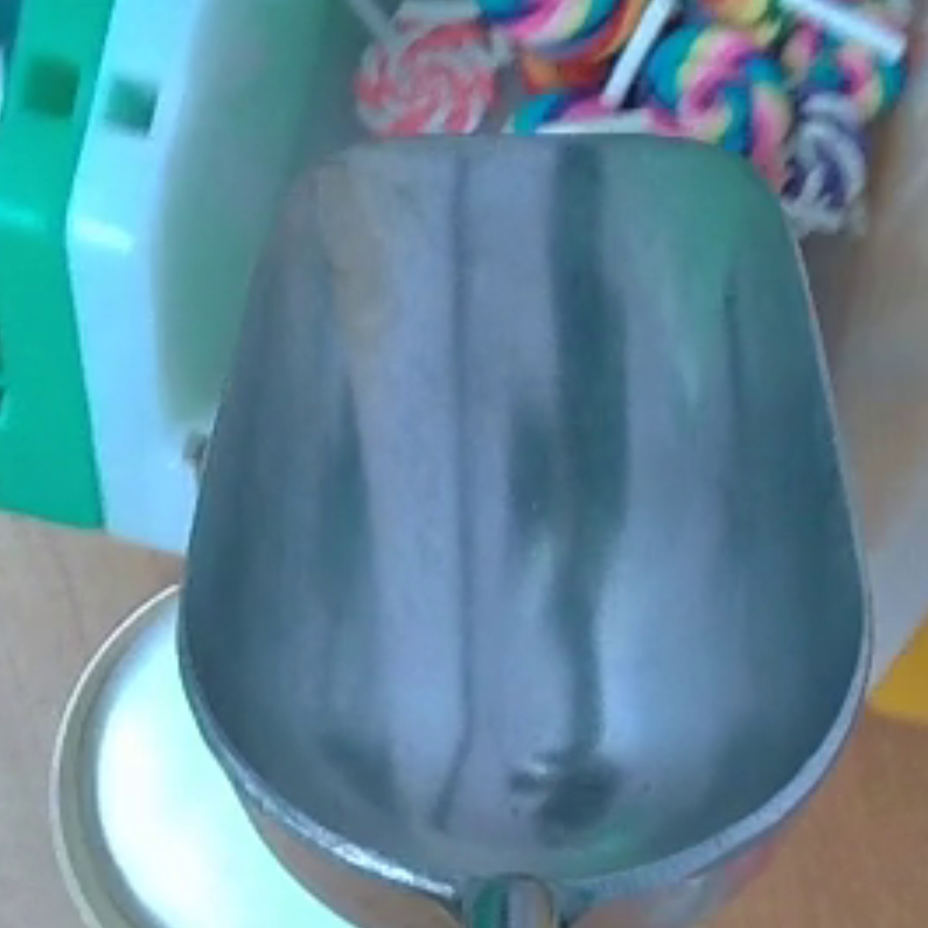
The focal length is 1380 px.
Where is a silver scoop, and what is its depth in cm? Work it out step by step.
Position in the image: (527, 593)
Opposite edges: (241, 790), (856, 710)
Size in the image = √((856 − 241)² + (790 − 710)²) = 620 px
Real size ≈ 4.6 cm
Distance from the camera = focal length × real size ÷ size in the image = 1380 × 4.6 ÷ 620 = 10.2 cm
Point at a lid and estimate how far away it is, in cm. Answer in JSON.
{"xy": [176, 884], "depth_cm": 24.5}
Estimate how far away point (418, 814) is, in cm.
9.8
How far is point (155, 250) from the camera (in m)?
0.164
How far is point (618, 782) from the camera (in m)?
0.099
